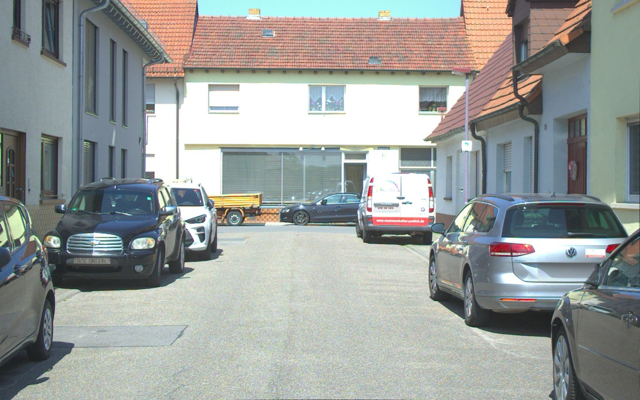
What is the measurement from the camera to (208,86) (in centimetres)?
4870

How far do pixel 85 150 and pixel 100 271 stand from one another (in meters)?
9.50

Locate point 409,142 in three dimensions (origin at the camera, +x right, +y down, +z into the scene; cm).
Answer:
(393, -225, 4876)

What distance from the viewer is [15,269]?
8187mm

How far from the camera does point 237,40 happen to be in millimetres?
50925

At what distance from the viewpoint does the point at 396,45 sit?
50.6 m

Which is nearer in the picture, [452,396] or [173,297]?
[452,396]

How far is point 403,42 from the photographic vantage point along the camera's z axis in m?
51.1

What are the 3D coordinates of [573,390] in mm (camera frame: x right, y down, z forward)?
(1692, 1283, 7571)

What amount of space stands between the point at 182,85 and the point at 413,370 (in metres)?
40.2

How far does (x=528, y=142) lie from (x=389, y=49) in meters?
26.3

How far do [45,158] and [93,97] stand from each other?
4.58m

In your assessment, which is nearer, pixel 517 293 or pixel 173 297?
pixel 517 293

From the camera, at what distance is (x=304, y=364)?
32.3 ft

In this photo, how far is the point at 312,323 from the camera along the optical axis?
1266 cm

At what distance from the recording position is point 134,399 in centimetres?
823

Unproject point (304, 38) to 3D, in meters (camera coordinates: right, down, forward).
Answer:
(-0.58, -6.96, 50.94)

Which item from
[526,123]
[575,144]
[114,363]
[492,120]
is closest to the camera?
[114,363]

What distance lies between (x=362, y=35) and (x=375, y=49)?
1.56m

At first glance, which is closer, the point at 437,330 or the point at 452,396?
the point at 452,396

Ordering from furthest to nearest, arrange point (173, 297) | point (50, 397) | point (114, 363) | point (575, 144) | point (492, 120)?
point (492, 120), point (575, 144), point (173, 297), point (114, 363), point (50, 397)

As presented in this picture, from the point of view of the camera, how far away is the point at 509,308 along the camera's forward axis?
38.7ft

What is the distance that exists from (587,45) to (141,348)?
410 inches
